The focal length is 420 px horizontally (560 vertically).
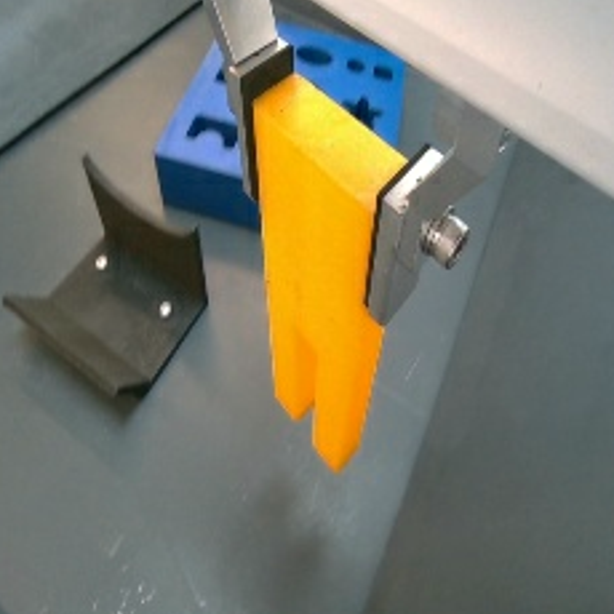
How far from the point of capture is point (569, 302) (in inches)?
12.32

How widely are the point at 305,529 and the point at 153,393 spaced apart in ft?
0.482

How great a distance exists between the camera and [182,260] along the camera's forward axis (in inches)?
13.84

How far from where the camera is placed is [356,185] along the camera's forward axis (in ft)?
0.397

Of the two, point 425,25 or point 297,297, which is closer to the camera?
point 425,25

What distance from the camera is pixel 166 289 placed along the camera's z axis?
1.240ft

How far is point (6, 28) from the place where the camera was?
1.521 feet

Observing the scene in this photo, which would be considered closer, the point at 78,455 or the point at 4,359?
the point at 78,455

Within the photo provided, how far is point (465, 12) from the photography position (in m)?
0.068

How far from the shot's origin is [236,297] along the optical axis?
38.8 cm

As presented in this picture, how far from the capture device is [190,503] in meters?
0.301

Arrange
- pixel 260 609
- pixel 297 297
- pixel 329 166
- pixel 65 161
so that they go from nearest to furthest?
pixel 329 166
pixel 297 297
pixel 260 609
pixel 65 161

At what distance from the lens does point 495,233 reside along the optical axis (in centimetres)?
43.9

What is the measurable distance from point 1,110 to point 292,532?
1.502 feet

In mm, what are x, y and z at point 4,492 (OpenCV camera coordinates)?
(-218, 100, 294)

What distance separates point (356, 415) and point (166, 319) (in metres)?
0.218

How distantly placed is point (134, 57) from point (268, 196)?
1.679ft

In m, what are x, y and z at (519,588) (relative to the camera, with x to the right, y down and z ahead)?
(0.112, 0.112, 0.218)

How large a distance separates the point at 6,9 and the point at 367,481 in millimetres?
541

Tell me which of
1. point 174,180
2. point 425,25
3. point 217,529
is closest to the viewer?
point 425,25

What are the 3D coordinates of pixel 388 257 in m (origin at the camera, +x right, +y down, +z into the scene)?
(0.023, -0.011, 0.119)

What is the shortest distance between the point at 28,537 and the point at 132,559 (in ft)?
0.240
